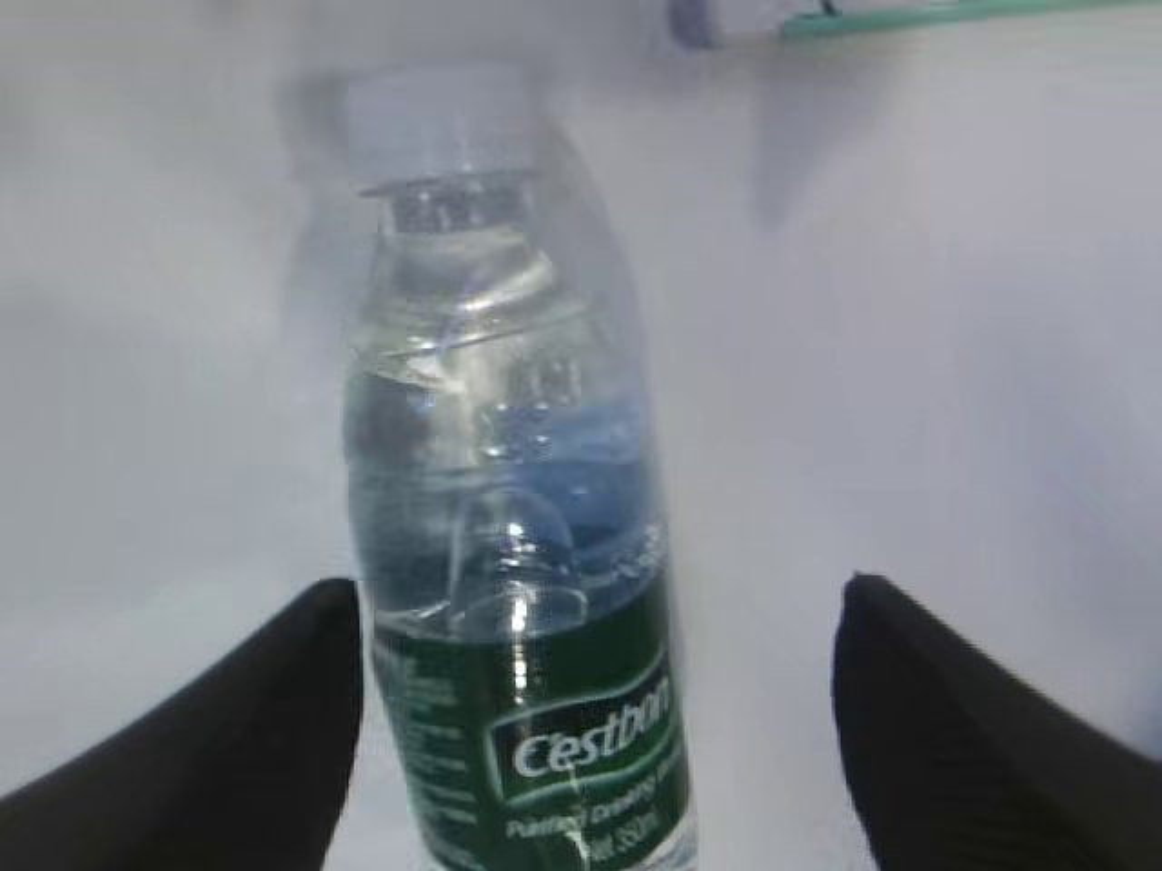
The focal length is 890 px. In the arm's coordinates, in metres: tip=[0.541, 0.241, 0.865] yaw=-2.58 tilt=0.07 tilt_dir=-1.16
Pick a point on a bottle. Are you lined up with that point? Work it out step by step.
Bottle: pixel (511, 527)
Going straight down, the gripper lands at: (594, 512)
Error right in the image ≈ -0.014 m
Error up in the image ≈ 0.000 m
Image right, in the arm's axes = (cos(yaw), sin(yaw)) = (cos(-2.58), sin(-2.58)) = (-0.846, -0.533)
Image up, in the arm's axes = (-sin(yaw), cos(yaw)) = (0.533, -0.846)
Move = error right × image right + error up × image up = -0.014 × (-0.846, -0.533) + 0.000 × (0.533, -0.846) = (0.012, 0.007) m
New position = tip + move = (0.541, 0.241) + (0.012, 0.007) = (0.553, 0.248) m
Distance to move = √(0.012² + 0.007²) = 0.014 m
Lined up (within 0.02 m)? 0.014 < 0.02, so yes
